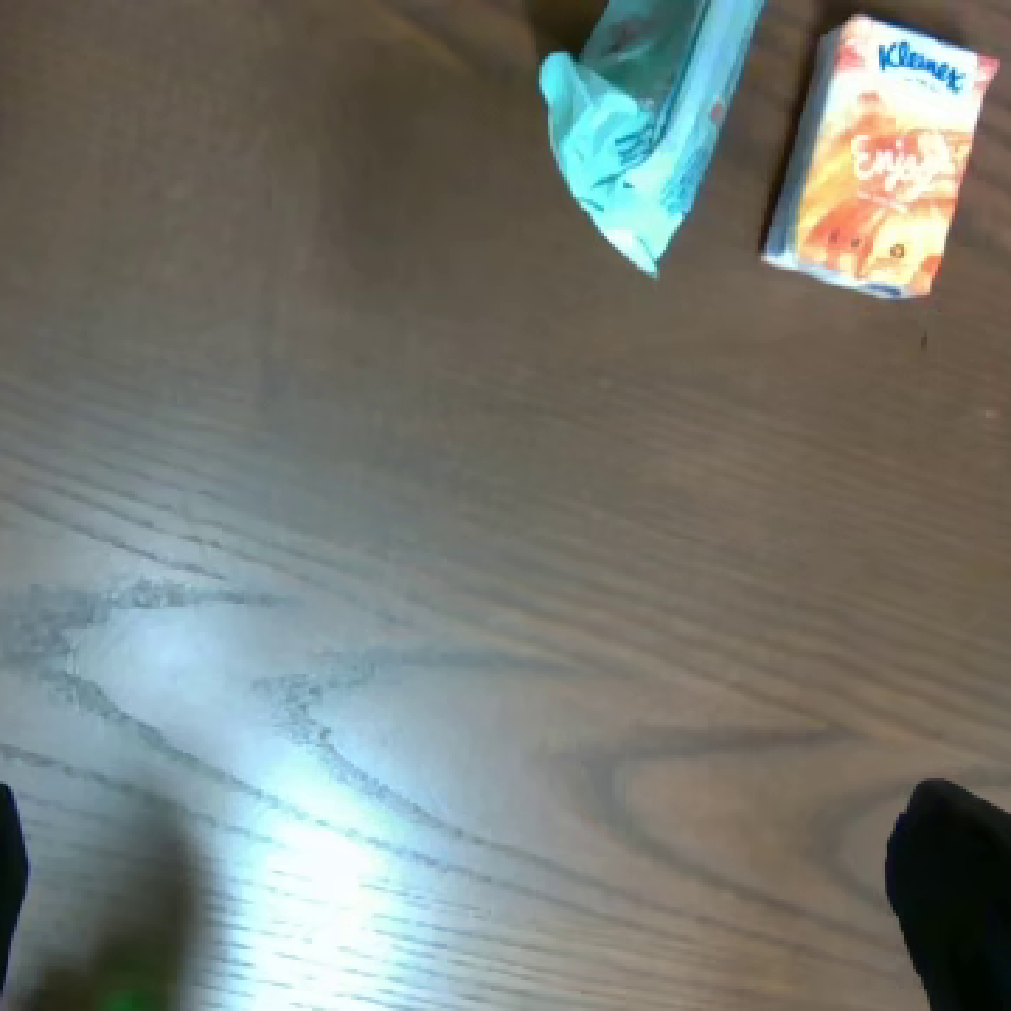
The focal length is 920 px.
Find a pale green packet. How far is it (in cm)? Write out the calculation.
Position in the image: (636, 96)
Opposite edges: (541, 77), (715, 140)
Apparent span = sqrt((715 - 541)^2 + (140 - 77)^2) = 185 px
Real span: about 5.6 cm
Depth = focal length * real span / apparent span = 920 * 5.6 / 185 = 27.8 cm
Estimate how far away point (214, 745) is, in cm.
31.6
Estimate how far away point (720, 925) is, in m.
0.35
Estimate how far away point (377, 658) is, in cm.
31.8
